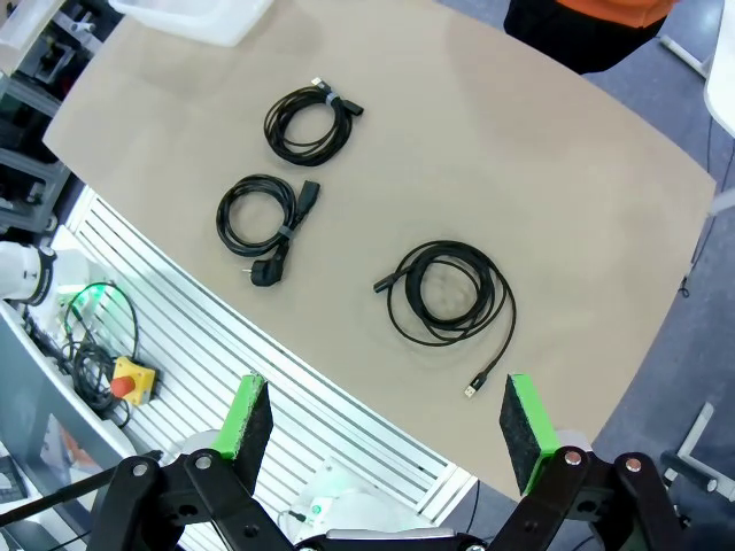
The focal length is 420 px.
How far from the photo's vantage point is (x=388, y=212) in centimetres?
56.9

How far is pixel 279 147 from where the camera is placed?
0.581 metres

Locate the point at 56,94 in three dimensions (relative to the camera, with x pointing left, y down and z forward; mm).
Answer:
(1689, -1015, 1632)

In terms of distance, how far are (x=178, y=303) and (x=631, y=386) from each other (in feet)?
4.887

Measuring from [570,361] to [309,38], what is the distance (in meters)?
0.643

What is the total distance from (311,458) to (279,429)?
7.8 centimetres

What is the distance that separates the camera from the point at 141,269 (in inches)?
30.74

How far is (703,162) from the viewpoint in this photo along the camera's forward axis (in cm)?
129.2

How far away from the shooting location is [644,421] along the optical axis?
4.217ft

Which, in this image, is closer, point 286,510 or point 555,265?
point 555,265

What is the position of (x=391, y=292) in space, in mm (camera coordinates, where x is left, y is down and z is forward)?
(-28, 13, 556)

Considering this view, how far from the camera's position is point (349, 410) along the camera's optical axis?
0.697 metres

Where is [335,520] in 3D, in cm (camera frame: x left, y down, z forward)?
(5.7, 40.5, 63.0)

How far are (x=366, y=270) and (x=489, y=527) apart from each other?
1.325m

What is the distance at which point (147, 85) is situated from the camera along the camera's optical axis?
654 mm

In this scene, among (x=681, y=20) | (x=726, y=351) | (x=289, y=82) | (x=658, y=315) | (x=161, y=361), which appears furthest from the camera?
(x=681, y=20)

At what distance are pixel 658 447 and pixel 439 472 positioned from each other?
1.212 m

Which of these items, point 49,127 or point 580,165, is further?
point 49,127

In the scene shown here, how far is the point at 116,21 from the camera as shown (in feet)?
5.826

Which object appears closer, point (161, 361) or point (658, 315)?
point (658, 315)

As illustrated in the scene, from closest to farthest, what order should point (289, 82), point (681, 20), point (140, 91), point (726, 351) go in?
point (289, 82), point (140, 91), point (726, 351), point (681, 20)

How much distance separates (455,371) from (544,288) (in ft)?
0.541

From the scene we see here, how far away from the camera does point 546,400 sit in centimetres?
51.9
